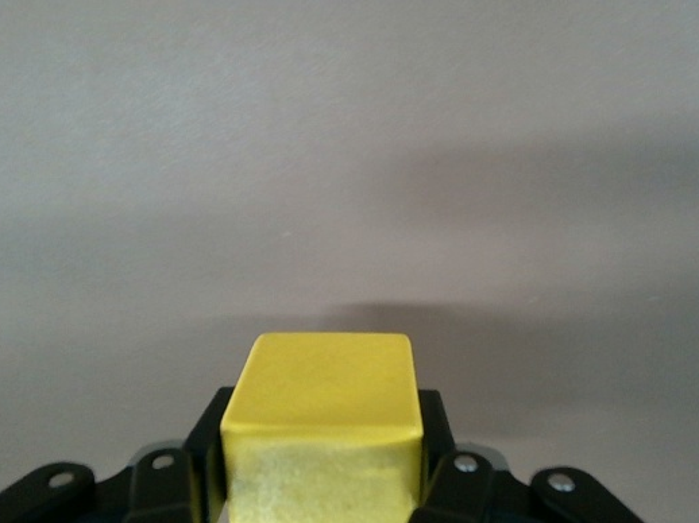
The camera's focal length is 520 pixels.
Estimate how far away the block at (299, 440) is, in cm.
12.2
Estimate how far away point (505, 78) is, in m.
0.192
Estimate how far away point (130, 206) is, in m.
0.218
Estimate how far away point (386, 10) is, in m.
0.192
